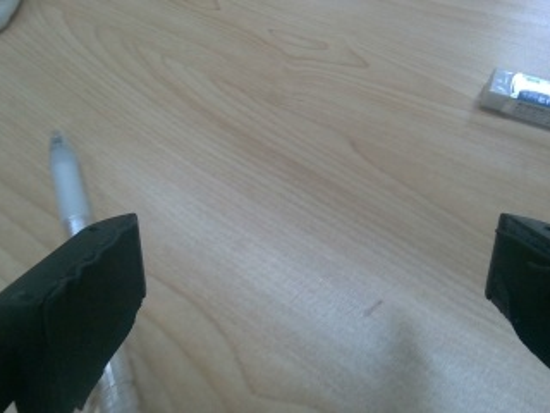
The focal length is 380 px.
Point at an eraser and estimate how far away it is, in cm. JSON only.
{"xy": [549, 104], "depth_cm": 16.6}
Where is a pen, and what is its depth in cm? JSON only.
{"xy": [114, 396], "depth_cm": 12.0}
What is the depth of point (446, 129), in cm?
17.5
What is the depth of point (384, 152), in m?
0.170
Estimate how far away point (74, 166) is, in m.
0.165
